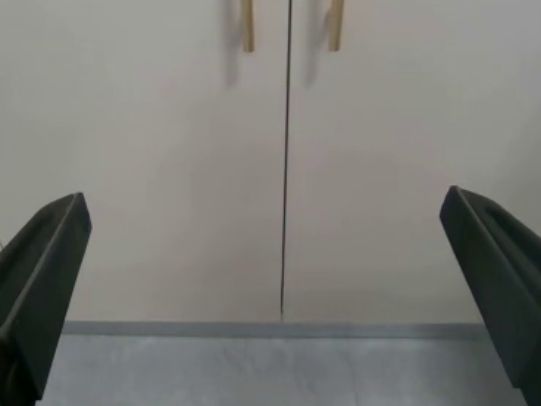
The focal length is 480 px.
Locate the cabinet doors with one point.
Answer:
[287,133]

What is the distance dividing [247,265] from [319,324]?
17.3 centimetres

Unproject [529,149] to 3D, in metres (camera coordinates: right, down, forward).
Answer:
(0.281, -0.058, 0.549)

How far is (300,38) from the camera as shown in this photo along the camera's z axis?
1.501 ft

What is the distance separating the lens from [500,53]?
475 millimetres

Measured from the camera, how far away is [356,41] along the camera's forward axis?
1.518 feet

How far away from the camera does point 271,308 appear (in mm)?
725

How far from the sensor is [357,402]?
77.0 cm

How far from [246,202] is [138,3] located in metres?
0.25

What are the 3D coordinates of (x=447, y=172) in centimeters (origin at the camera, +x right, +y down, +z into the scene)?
(20.0, -3.4, 56.6)

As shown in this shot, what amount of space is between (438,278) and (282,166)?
0.30m

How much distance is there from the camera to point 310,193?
0.58 meters

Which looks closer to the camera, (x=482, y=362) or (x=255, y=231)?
(x=255, y=231)

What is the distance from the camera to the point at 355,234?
62.5 cm

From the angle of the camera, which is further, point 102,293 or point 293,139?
point 102,293

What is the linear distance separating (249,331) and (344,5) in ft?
1.88

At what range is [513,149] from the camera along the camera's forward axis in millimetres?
548

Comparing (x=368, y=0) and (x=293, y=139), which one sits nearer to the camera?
(x=368, y=0)
